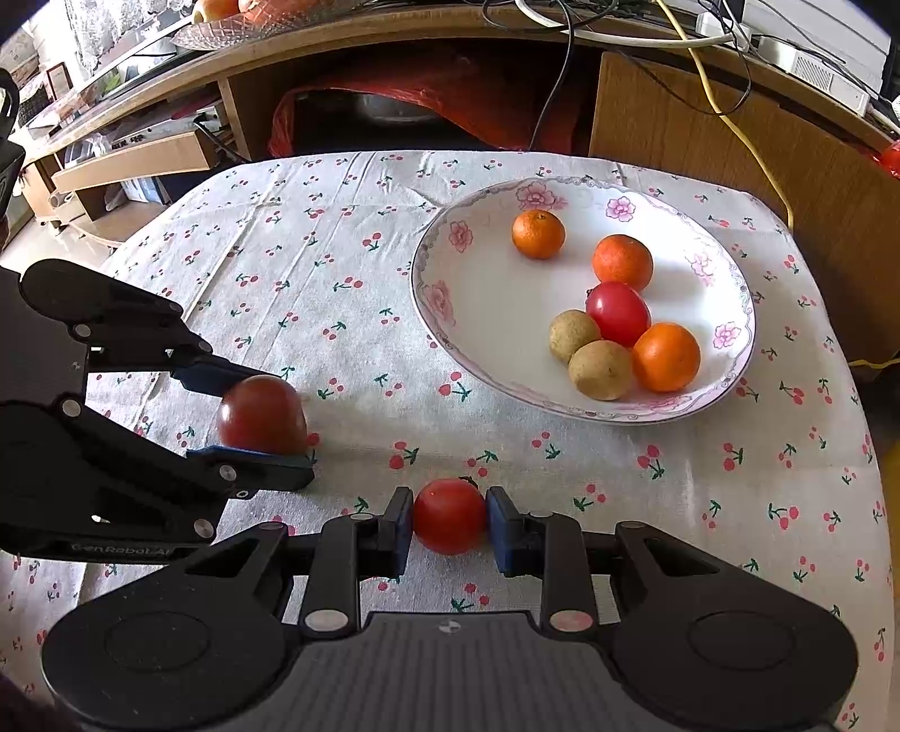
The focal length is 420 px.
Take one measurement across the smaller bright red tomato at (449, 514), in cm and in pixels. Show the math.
Actual size ≈ 2.7 cm
Edges: (449, 478), (449, 554)
Size in pixels = 554 - 478 = 76 px
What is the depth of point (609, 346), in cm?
16.6
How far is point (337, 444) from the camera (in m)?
0.19
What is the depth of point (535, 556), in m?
0.10
